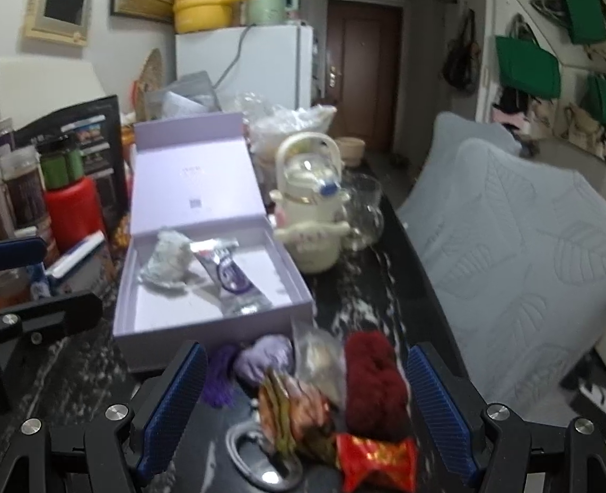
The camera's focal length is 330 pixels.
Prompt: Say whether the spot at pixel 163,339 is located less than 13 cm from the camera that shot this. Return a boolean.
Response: False

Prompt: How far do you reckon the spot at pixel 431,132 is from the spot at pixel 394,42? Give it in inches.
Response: My estimate is 55.7 in.

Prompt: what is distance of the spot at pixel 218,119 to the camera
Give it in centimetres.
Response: Roughly 60.2 cm.

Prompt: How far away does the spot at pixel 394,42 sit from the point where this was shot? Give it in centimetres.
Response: 327.6 cm.

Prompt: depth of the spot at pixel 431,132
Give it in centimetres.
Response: The spot at pixel 431,132 sits about 288.3 cm away.

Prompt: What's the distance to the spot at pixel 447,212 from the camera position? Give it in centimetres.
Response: Roughly 59.8 cm from the viewpoint.

